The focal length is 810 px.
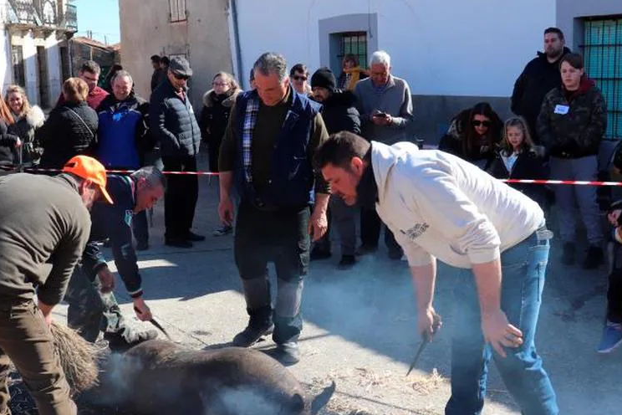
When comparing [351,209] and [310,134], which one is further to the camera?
[351,209]

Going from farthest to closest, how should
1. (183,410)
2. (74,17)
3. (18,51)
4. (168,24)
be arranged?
1. (74,17)
2. (18,51)
3. (168,24)
4. (183,410)

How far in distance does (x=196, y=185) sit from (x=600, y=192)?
4089 mm

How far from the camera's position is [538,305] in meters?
3.59

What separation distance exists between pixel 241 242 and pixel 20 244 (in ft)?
7.46

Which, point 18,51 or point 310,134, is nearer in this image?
point 310,134

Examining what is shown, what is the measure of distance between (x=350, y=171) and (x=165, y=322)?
3.40m

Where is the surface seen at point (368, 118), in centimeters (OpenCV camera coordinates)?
(56, -88, 815)

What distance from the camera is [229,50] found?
669 inches

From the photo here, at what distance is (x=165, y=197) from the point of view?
29.0ft

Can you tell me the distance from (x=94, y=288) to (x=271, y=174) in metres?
1.39

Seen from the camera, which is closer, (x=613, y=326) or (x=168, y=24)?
(x=613, y=326)

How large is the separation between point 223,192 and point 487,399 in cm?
227

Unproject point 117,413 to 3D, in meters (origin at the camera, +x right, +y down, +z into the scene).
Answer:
(-1.12, 1.19, 4.58)

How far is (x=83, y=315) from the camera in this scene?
17.4 feet

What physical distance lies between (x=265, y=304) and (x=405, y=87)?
3.37m

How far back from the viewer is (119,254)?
5.48 m

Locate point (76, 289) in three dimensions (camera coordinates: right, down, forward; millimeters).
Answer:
(-1569, 544, 5328)

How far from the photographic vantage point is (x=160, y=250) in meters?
8.63

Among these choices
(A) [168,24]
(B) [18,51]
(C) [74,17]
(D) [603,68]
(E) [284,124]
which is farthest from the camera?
(C) [74,17]

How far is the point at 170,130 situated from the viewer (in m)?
8.50

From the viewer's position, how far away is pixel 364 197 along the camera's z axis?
133 inches

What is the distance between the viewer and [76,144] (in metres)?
7.74
